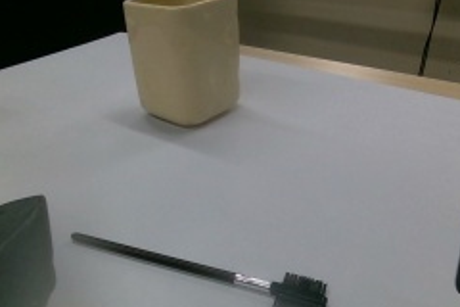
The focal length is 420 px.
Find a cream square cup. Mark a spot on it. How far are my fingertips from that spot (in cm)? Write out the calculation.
Where the fingertips would meet: at (248, 213), depth ≈ 11.2 cm
Cream square cup: at (181, 18), depth ≈ 33.2 cm
Forward = object depth - fingertip depth = 33.2 - 11.2 = 22.0 cm
Right of the fingertips ≈ -3.6 cm
Down from the fingertips ≈ -14.0 cm
Total distance = √(forward² + right² + down²) = √(22.0² + (-3.6)² + (-14.0)²) = 26.3 cm
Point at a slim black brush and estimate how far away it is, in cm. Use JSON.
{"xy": [299, 292], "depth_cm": 21.6}
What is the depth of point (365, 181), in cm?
30.3
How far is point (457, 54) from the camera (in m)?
1.31
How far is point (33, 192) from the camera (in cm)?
32.0
